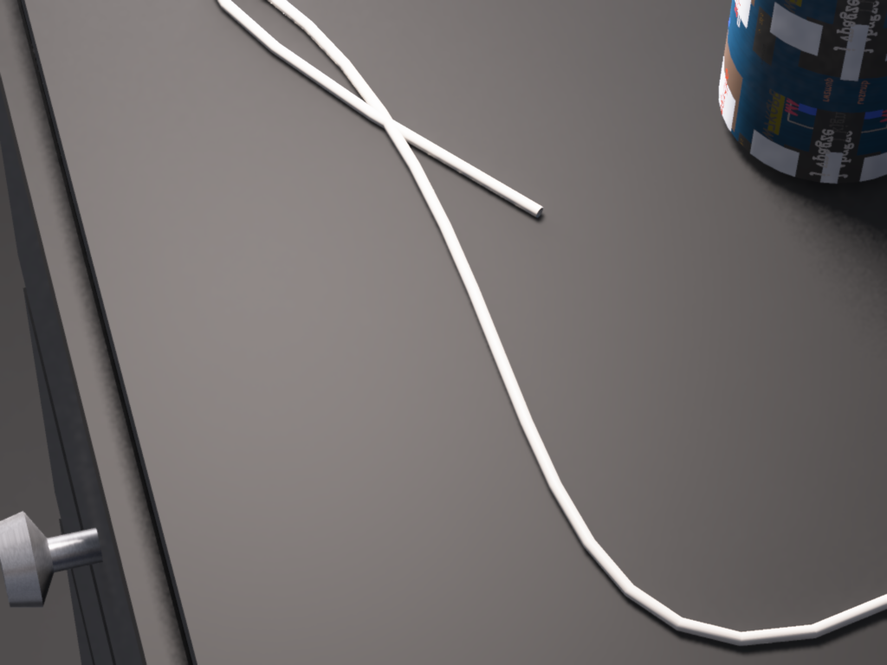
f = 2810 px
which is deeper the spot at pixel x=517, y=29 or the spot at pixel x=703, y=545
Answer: the spot at pixel x=517, y=29
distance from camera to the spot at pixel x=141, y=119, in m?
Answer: approx. 0.795 metres
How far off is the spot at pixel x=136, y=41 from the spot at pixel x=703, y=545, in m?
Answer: approx. 0.231 metres
